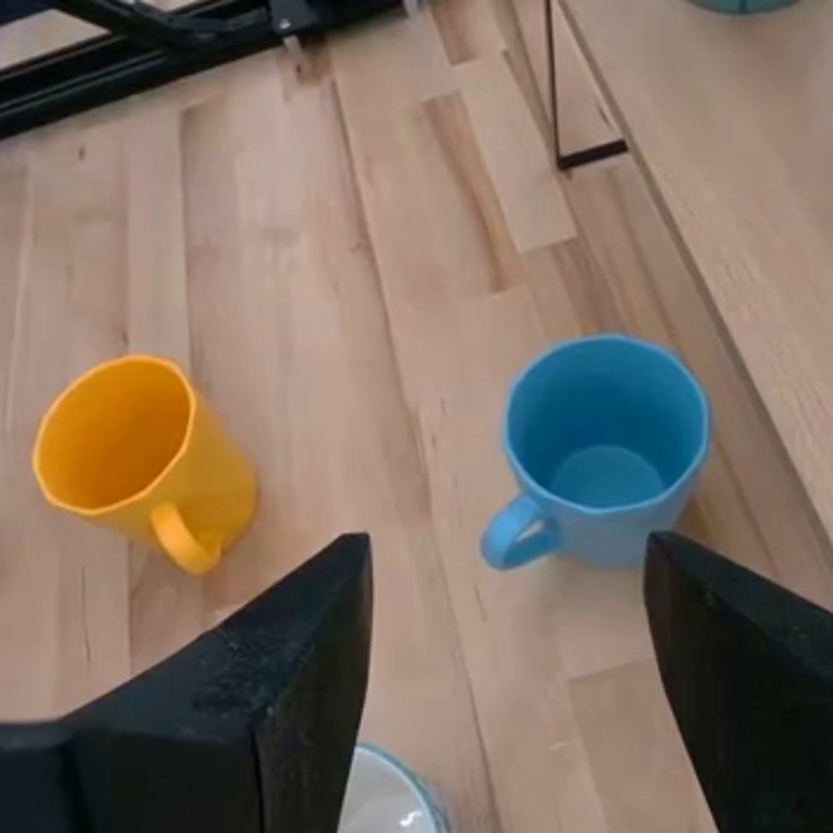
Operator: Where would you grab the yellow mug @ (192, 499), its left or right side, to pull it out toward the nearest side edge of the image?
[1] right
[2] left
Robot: 2
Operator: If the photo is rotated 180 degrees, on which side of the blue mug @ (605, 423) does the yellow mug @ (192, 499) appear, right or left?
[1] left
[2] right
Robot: 2
